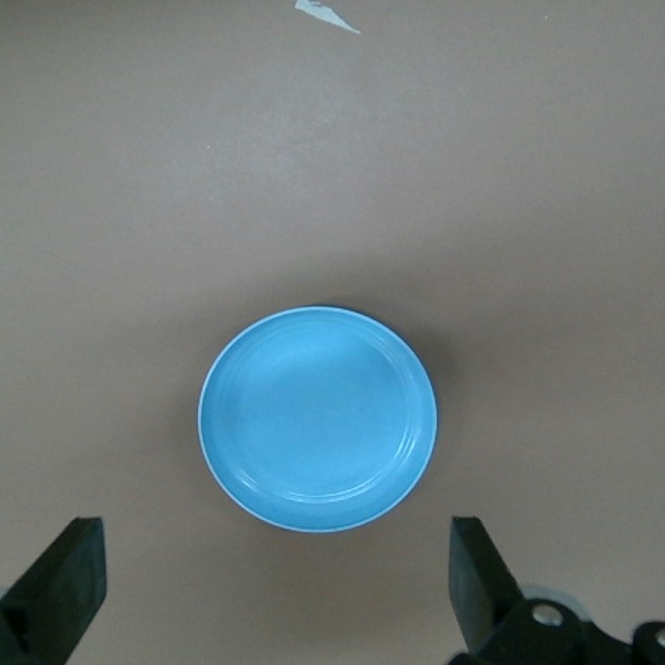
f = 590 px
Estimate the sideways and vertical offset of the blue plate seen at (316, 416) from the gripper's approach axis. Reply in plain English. It's 1.0 cm right and 6.0 cm down in the gripper's frame.
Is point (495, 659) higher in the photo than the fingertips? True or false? False.
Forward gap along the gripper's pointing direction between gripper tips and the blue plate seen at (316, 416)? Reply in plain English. Approx. 33.6 cm.
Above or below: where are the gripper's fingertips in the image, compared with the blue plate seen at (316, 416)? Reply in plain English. The gripper's fingertips appear below the blue plate seen at (316, 416) in the image.
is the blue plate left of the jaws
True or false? False
